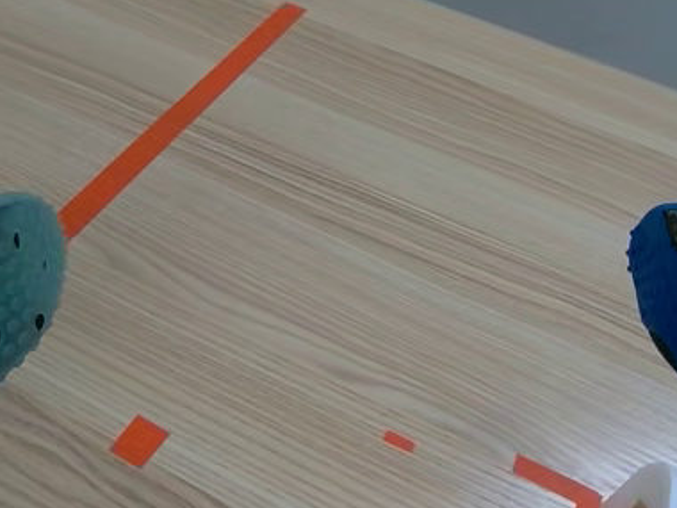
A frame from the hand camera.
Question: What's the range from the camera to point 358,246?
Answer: I'd estimate 40.6 centimetres.

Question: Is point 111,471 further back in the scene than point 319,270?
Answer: No

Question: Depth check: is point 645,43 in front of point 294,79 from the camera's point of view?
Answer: No

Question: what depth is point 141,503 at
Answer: Its depth is about 32.4 centimetres.

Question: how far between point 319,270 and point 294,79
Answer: Straight line: 15.9 centimetres.

